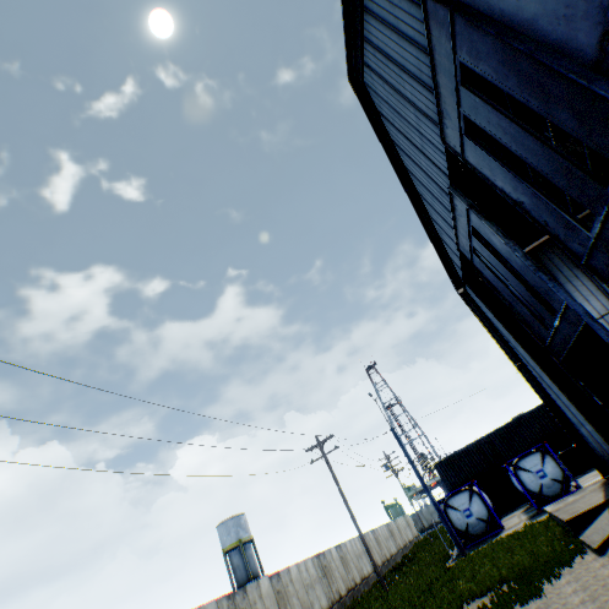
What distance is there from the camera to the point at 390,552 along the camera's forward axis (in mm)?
41582

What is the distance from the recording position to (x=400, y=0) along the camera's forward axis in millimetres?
9644

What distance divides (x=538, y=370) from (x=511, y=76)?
1578cm

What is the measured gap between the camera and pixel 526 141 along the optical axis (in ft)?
27.6

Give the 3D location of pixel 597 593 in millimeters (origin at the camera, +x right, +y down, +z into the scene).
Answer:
(6602, 6512, 9271)

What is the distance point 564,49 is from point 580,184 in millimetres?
2573

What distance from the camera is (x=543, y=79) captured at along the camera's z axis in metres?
6.83

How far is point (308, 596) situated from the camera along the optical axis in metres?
23.8

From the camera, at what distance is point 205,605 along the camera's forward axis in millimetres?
16623

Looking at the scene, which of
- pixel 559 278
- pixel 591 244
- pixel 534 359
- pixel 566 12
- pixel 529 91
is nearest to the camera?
pixel 566 12

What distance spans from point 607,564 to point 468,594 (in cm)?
502

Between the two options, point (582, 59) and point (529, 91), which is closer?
point (582, 59)

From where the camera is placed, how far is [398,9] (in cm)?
995

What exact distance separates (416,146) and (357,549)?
33.1m

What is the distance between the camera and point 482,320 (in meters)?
22.4

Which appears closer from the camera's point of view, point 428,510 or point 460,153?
point 460,153

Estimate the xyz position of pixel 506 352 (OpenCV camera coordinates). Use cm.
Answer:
(1093, 254, 2172)

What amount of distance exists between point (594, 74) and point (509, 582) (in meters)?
14.6

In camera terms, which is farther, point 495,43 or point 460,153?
point 460,153

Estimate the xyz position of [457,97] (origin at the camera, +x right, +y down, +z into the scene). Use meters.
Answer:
(3.78, -5.15, 9.69)

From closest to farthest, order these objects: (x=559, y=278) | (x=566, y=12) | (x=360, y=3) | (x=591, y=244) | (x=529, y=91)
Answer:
(x=566, y=12)
(x=529, y=91)
(x=591, y=244)
(x=360, y=3)
(x=559, y=278)

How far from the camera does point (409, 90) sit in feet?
40.8

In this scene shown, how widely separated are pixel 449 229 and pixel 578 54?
12.2 m
